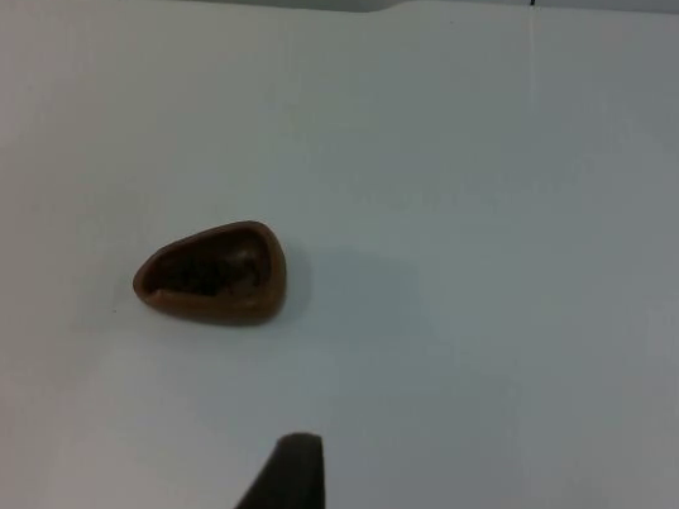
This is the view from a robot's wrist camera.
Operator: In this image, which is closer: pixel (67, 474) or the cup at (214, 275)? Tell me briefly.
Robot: Between pixel (67, 474) and the cup at (214, 275), the one closer to the camera is pixel (67, 474).
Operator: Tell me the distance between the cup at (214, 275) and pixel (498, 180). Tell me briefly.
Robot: The cup at (214, 275) and pixel (498, 180) sit about 22.3 centimetres from each other.
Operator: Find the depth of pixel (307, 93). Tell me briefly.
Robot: The distance from the camera to pixel (307, 93) is 64.9 centimetres.
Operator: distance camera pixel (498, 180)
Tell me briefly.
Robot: Seen from the camera, pixel (498, 180) lies at a depth of 57.3 centimetres.
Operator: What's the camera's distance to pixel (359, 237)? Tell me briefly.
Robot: In this image, the depth of pixel (359, 237) is roughly 53.4 centimetres.
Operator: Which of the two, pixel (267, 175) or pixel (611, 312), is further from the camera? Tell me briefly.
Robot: Of the two, pixel (267, 175) and pixel (611, 312), the farther is pixel (267, 175).
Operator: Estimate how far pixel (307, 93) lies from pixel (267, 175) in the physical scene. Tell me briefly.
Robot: Going straight from pixel (267, 175) to pixel (307, 93) covers 10.6 centimetres.
